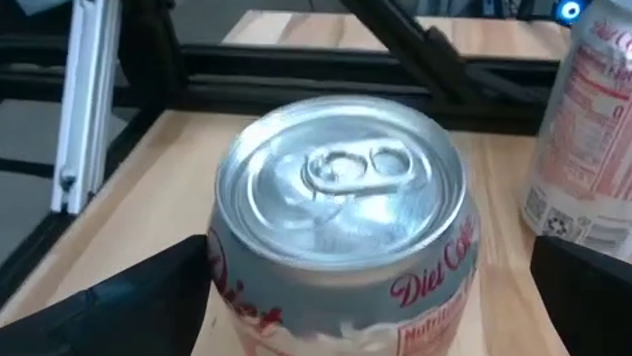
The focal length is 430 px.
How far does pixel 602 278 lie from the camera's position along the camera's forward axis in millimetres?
79

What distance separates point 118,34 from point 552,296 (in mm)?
292

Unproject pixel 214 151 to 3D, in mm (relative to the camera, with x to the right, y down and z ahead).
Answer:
(-69, -18, 302)

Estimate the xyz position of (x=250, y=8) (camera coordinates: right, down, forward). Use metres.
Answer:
(-0.361, -0.937, 2.438)

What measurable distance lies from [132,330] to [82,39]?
0.835 feet

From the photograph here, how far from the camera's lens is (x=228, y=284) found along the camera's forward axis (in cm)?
9.0

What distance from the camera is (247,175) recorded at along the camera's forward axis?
0.095 m

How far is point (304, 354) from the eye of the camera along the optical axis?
0.283 ft

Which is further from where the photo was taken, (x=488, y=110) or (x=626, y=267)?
(x=488, y=110)

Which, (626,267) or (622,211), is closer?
(626,267)

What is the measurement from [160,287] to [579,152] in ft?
0.560

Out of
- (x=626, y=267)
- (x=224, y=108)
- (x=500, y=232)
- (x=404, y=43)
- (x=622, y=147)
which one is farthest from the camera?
(x=224, y=108)

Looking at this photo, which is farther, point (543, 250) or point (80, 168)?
point (80, 168)

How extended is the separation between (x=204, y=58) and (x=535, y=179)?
26.9 centimetres

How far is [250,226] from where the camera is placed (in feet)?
0.285

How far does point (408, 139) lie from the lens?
100mm

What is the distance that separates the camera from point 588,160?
173 millimetres

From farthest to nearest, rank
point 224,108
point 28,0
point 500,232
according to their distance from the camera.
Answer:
1. point 28,0
2. point 224,108
3. point 500,232

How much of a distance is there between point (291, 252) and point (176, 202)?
0.665 feet

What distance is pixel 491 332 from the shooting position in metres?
0.189

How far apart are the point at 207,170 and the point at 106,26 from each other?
10.9 centimetres

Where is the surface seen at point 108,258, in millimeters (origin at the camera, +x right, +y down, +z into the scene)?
(-112, 43, 241)

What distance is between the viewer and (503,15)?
1.637 m
